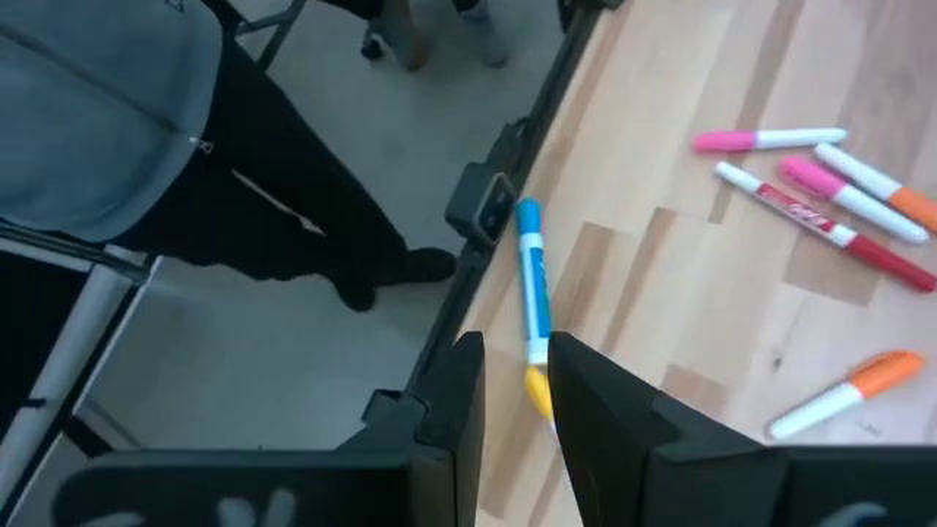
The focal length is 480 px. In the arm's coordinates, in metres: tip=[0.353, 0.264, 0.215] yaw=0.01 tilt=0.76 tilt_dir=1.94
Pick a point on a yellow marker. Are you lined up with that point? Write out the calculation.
Yellow marker: at (538, 388)
Where the gripper would land if lowered straight down: (591, 403)
Offset right in the picture: about -0.033 m
Offset up in the picture: about 0.010 m
Picture right, in the arm's axes = (cos(yaw), sin(yaw)) = (cos(0.01), sin(0.01)) = (1.000, 0.010)
Picture up, in the arm's axes = (-sin(yaw), cos(yaw)) = (-0.010, 1.000)
Move = offset right * picture right + offset up * picture up = -0.033 * (1.000, 0.010) + 0.010 * (-0.010, 1.000) = (-0.033, 0.010) m
New position = tip + move = (0.353, 0.264) + (-0.033, 0.010) = (0.320, 0.274) m
Distance to move = sqrt((-0.033)^2 + 0.010^2) = 0.034 m
Lined up (within 0.02 m)? 0.034 >= 0.02, so no
